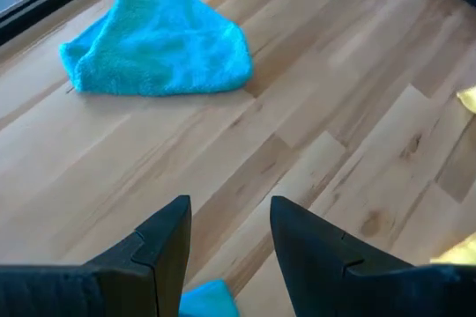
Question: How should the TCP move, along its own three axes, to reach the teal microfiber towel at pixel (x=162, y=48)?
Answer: 2.7 inches left, 2.6 inches up and 11.1 inches forward

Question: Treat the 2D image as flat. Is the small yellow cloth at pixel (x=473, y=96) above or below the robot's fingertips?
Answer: above

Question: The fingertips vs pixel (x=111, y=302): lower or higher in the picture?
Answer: higher

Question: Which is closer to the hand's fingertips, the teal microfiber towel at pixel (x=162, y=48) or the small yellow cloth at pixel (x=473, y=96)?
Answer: the teal microfiber towel

